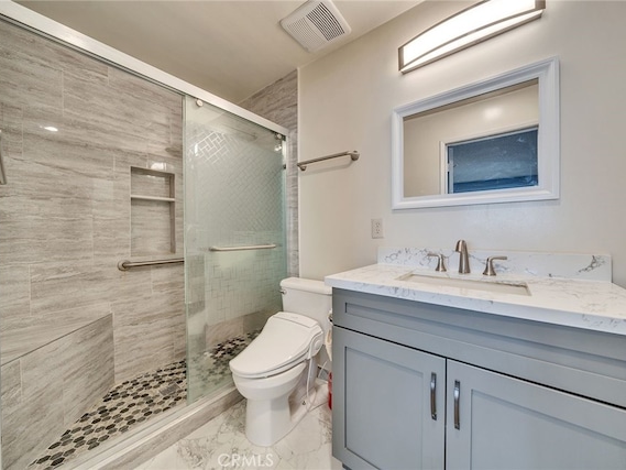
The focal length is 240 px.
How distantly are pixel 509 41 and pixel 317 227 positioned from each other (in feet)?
4.50

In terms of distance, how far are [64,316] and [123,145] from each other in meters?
1.13

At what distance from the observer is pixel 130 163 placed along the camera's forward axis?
5.93ft

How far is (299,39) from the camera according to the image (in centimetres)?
154

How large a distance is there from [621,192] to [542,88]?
1.63 ft

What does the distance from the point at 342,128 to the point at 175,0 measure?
1103 millimetres

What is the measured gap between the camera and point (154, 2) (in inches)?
53.3

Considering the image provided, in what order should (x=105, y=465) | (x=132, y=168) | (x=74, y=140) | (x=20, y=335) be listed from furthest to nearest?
(x=132, y=168) → (x=74, y=140) → (x=20, y=335) → (x=105, y=465)

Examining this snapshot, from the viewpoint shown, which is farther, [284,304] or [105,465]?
[284,304]

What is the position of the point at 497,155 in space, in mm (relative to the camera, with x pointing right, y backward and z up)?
(850, -1062, 361)

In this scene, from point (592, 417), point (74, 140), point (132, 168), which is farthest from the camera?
point (132, 168)

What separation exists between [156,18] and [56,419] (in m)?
2.22

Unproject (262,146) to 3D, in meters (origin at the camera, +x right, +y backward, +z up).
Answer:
(-0.36, -1.82, 0.65)

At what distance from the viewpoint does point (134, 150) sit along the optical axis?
1831mm

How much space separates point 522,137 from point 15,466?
257 centimetres

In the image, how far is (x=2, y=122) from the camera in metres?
1.31

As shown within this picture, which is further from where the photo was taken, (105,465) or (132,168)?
(132,168)

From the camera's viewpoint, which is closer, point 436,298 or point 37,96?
point 436,298

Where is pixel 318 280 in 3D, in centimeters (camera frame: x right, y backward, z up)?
(5, -175, -33)

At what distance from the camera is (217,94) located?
2229 millimetres

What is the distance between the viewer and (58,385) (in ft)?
4.42

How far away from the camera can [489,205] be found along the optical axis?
1081 millimetres

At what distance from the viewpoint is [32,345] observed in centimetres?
129
